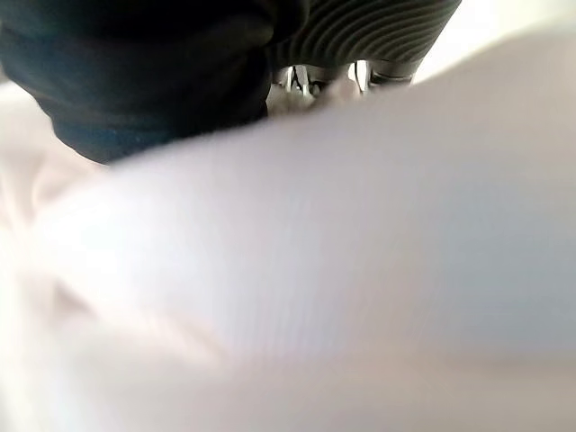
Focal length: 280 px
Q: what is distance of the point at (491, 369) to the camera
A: 67 millimeters
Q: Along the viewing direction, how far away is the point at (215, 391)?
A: 75 millimeters
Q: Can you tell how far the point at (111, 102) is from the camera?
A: 62 millimeters
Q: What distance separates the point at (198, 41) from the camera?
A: 54 millimeters
